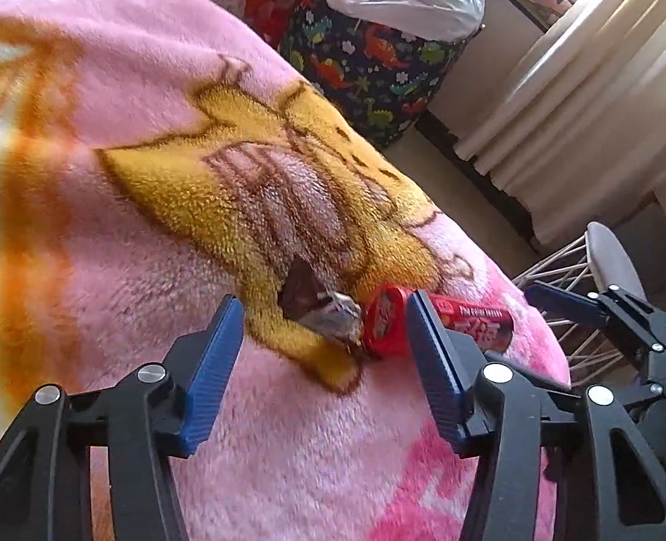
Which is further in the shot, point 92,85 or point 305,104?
point 305,104

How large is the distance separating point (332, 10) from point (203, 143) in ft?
2.883

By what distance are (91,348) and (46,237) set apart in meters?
0.046

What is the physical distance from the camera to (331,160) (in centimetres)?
19.6

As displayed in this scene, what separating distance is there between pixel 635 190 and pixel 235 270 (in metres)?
1.407

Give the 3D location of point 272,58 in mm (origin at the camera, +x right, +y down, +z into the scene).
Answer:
(-46, -161, 245)

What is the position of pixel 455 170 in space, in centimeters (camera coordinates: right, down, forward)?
(48.0, -38.0, 134.3)

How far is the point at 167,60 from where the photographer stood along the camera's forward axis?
0.584ft

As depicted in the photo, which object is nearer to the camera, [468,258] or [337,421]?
[337,421]

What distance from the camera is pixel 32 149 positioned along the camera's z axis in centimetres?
11.1

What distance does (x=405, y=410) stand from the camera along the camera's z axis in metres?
0.173

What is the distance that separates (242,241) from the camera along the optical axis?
149mm

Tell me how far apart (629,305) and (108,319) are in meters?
0.279

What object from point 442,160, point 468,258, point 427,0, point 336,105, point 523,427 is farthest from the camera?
point 442,160

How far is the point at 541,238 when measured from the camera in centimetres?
123.8

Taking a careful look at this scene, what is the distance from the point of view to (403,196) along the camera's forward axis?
0.772 ft

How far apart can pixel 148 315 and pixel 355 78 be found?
96.5 centimetres

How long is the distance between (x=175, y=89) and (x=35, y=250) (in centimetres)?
12.1

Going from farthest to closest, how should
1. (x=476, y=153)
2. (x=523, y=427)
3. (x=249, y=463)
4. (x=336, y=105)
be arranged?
(x=476, y=153) > (x=336, y=105) > (x=249, y=463) > (x=523, y=427)

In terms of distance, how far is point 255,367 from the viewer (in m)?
0.142

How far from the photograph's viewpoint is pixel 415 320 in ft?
0.373

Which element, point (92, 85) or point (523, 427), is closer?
point (523, 427)

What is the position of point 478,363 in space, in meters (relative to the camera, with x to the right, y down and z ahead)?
(0.038, 0.025, 0.089)
